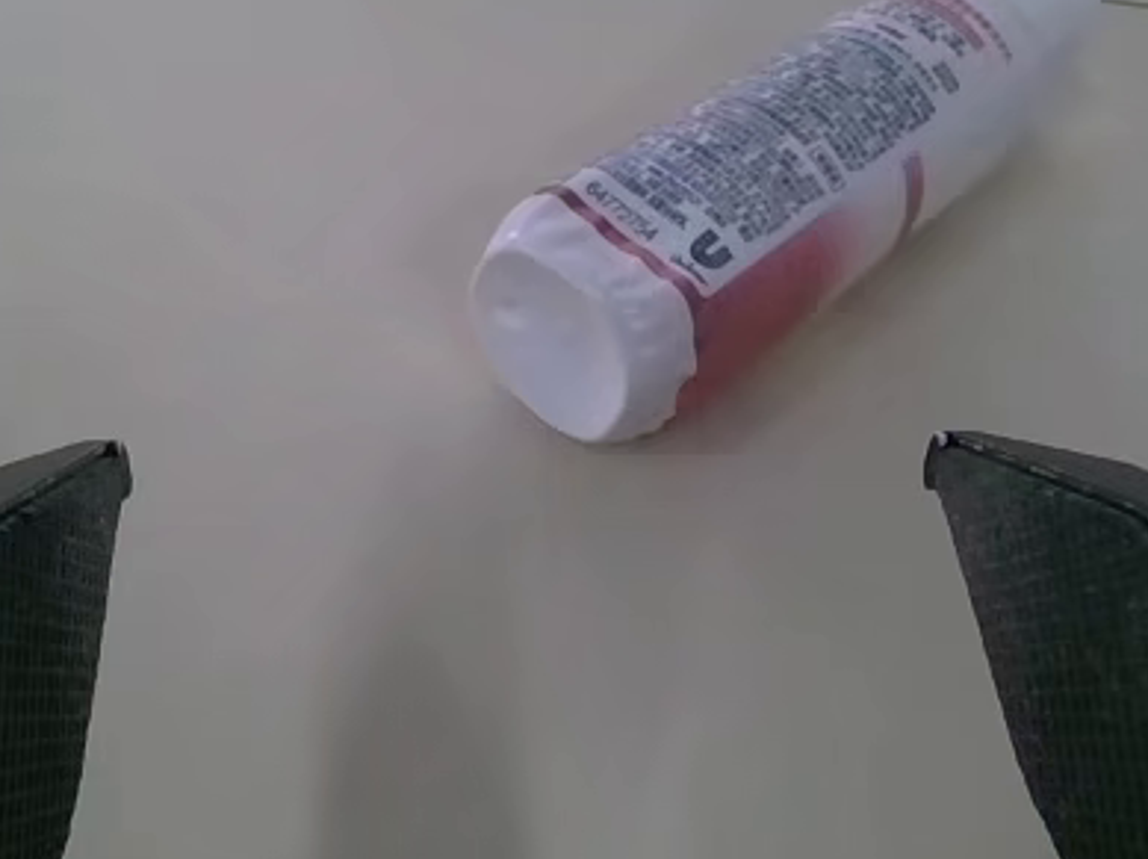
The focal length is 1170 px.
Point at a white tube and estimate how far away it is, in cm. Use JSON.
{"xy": [647, 276], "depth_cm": 15.9}
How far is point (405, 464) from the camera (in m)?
0.172
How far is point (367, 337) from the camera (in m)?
0.191
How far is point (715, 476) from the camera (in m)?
0.174
